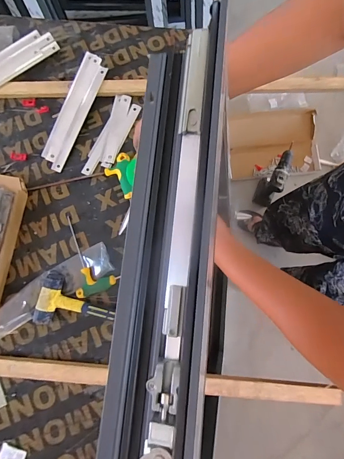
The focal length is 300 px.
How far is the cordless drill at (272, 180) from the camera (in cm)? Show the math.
Opposite edges: (292, 154), (252, 202)
Real span ≈ 26.5 cm
Span in the image = √((292 - 252)² + (202 - 154)²) = 62 px
Depth = focal length × real span / span in the image = 300 × 26.5 / 62 = 128.2 cm
